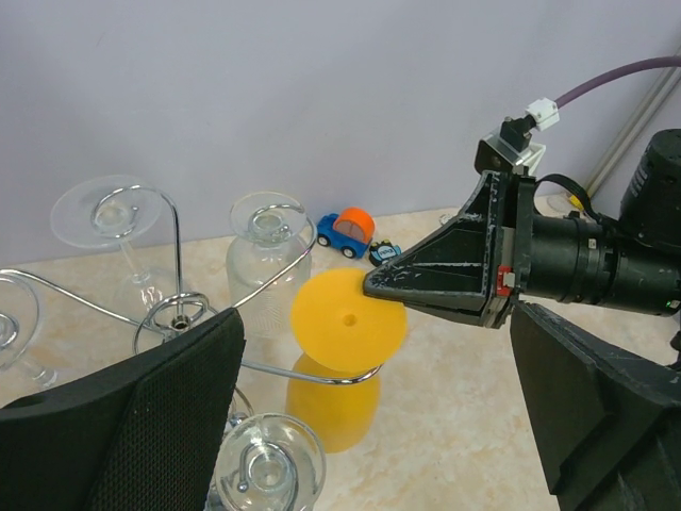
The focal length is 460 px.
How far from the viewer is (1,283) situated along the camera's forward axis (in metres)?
0.281

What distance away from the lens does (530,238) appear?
10.92 inches

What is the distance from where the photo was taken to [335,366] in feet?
0.900

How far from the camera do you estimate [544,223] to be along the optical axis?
0.292 metres

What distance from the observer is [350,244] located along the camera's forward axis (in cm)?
77.0

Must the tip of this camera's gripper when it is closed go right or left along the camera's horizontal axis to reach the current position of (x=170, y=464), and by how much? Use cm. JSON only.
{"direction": "left", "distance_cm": 5.0}

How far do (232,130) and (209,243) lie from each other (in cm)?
20.6

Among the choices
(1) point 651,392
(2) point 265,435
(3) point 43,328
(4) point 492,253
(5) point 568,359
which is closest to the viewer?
(1) point 651,392

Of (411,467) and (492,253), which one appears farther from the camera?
(411,467)

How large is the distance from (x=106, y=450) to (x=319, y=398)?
0.863 feet

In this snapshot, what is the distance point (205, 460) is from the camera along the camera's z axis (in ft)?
0.391

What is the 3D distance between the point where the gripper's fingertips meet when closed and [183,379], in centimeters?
6.5

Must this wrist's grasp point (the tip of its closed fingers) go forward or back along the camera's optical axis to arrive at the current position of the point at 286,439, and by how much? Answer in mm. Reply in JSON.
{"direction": "forward", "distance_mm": 101}

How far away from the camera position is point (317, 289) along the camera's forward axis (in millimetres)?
309

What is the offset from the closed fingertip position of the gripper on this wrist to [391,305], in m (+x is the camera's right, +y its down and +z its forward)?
(0.020, 0.013, 0.154)

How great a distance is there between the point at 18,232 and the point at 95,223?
0.416m

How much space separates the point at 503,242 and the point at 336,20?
0.412 metres

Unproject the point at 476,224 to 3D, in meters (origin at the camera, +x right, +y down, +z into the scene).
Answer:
(0.093, -0.021, 0.306)

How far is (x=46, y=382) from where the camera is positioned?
585mm

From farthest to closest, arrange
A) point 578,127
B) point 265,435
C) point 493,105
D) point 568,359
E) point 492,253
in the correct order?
point 578,127, point 493,105, point 492,253, point 265,435, point 568,359

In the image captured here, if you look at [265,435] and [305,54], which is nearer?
[265,435]

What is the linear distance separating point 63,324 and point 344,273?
19.43 inches

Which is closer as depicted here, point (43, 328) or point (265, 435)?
point (265, 435)

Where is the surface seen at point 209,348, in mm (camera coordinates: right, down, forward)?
(-33, 24, 121)

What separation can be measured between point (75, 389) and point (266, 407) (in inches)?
21.40

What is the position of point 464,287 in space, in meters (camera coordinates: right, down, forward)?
(0.080, 0.021, 0.290)

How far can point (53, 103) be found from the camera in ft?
1.773
